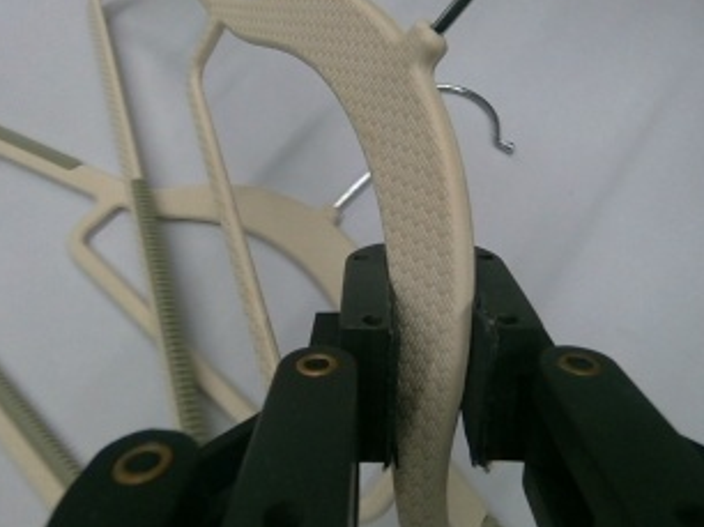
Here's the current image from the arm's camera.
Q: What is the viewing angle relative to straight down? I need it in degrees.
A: 26
